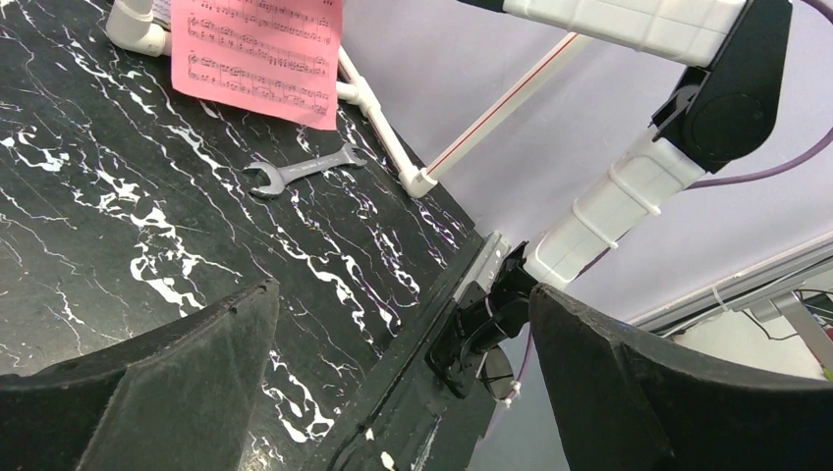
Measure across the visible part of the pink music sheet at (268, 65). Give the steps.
Real size ~ 19.3 cm
Edges: (172, 65), (337, 65)
Size in the image = 337 - 172 = 165 px
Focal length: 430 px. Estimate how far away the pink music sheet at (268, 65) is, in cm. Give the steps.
Depth = focal length * real size / size in the image = 430 * 19.3 / 165 = 50.3 cm
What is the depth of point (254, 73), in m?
0.499
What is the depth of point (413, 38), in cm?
73.3
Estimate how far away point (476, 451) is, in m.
0.478
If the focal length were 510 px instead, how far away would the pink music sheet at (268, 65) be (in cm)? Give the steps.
Depth = focal length * real size / size in the image = 510 * 19.3 / 165 = 59.7 cm
